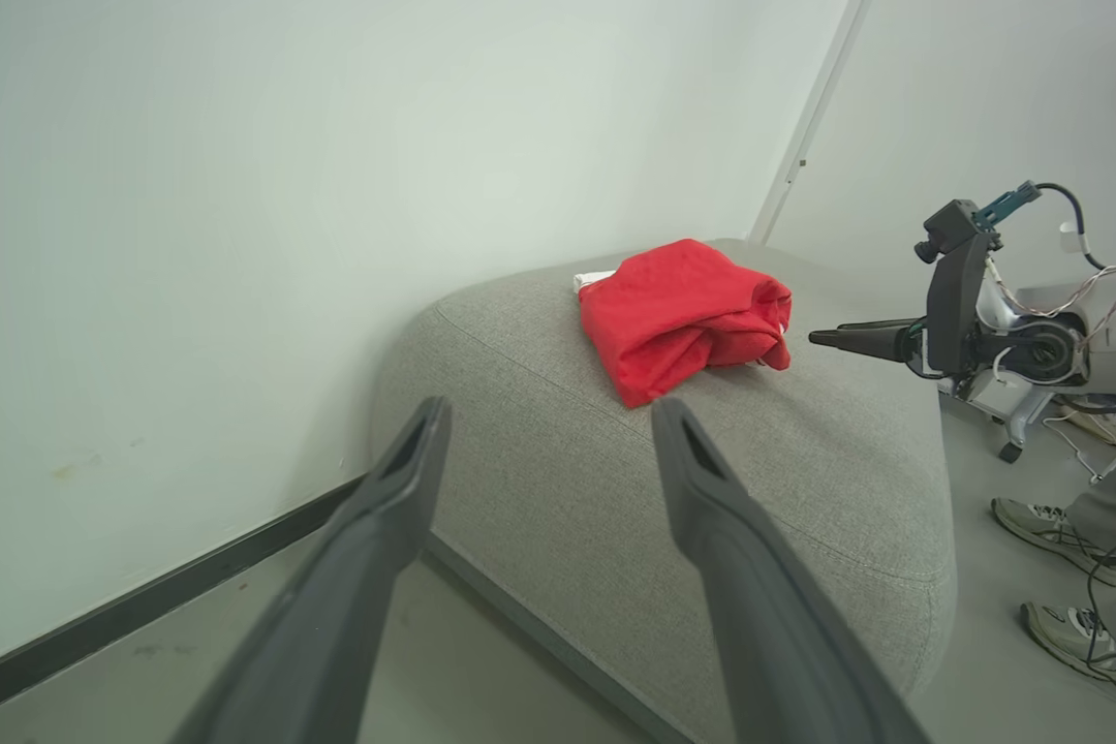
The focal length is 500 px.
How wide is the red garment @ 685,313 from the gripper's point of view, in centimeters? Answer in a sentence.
Edge to edge, the red garment @ 685,313 spans 12.3 cm.
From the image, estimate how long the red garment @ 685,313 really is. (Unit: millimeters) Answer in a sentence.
The true length of the red garment @ 685,313, not its pixel size, is 192 mm.
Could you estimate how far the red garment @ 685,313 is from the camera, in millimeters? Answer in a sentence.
Seen from the camera, the red garment @ 685,313 lies at a depth of 422 mm.
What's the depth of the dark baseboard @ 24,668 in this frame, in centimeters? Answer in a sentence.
The camera sees the dark baseboard @ 24,668 at a depth of 39.3 cm.
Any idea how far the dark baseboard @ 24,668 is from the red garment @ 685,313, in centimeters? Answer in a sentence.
The estimated distance from the red garment @ 685,313 to the dark baseboard @ 24,668 is 63.1 cm.
